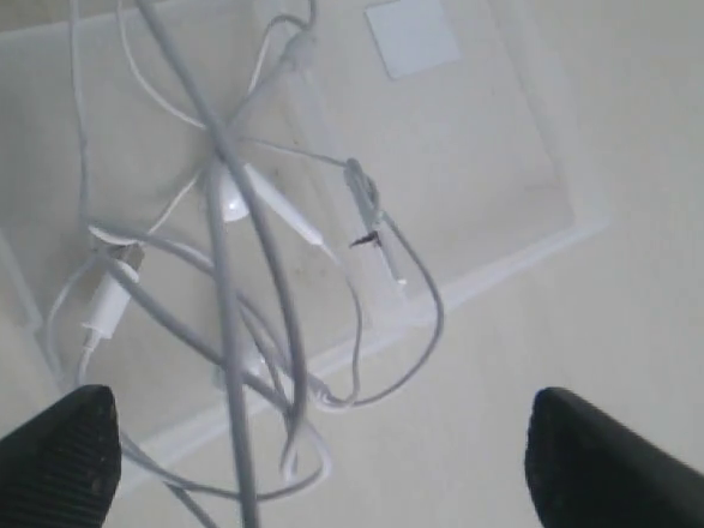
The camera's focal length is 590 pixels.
Can you see the small white label? (Y/N) Y
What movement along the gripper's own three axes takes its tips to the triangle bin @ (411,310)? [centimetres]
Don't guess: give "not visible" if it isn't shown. not visible
